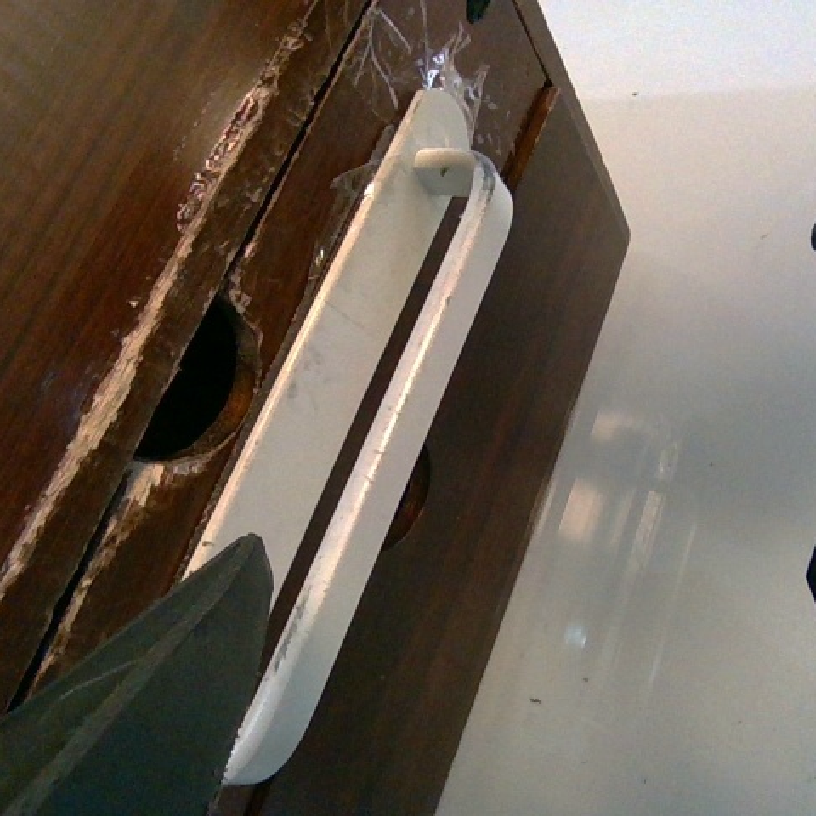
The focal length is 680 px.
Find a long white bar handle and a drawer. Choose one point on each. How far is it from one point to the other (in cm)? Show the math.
Long white bar handle: pixel (376, 425), depth ≈ 15.6 cm
Drawer: pixel (296, 255), depth ≈ 16.6 cm
Difference across the image ≈ 4.7 cm
Depth difference = 16.6 - 15.6 = 1.0 cm
Total distance = √(difference across the image² + depth difference²) = √(4.7² + 1.0²) = 4.8 cm
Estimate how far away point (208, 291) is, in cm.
14.7
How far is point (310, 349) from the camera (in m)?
0.168
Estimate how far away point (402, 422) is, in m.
0.155
